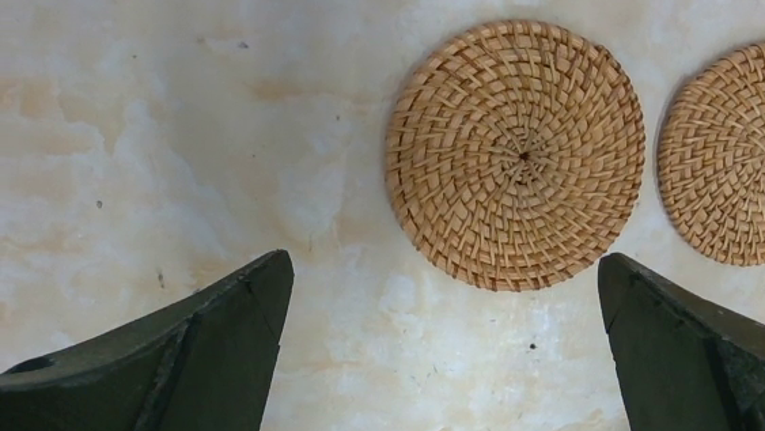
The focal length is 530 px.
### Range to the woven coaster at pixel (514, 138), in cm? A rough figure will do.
about 21 centimeters

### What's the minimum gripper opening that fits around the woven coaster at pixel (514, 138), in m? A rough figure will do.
about 0.10 meters

